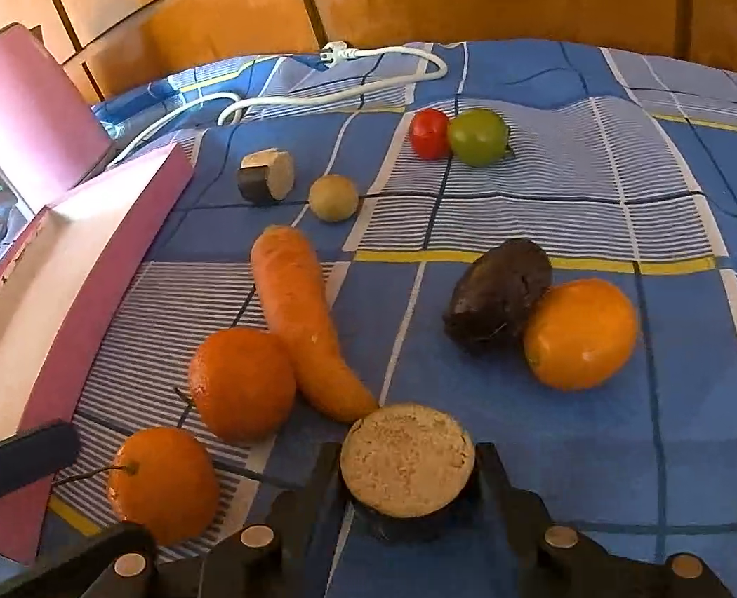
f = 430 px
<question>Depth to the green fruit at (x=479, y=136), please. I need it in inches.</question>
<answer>8.4 inches.</answer>
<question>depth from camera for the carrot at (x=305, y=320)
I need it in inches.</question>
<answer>6.0 inches.</answer>
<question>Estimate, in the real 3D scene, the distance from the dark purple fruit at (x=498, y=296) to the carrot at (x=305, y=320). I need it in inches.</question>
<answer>2.7 inches.</answer>
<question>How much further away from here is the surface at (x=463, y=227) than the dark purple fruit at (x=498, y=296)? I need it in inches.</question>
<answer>2.7 inches.</answer>
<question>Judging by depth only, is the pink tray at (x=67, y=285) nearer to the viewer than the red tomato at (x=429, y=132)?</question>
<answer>No.</answer>
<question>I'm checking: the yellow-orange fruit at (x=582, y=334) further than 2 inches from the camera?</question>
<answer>Yes.</answer>
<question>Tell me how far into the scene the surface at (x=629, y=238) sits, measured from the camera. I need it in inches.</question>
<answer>6.5 inches.</answer>
